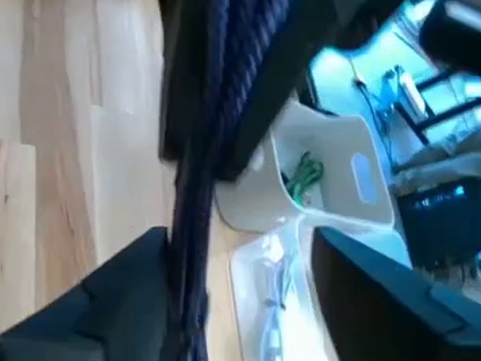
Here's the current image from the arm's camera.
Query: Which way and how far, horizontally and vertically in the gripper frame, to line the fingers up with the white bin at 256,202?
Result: right by 31 millimetres, down by 102 millimetres
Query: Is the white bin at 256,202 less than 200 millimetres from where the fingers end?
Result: no
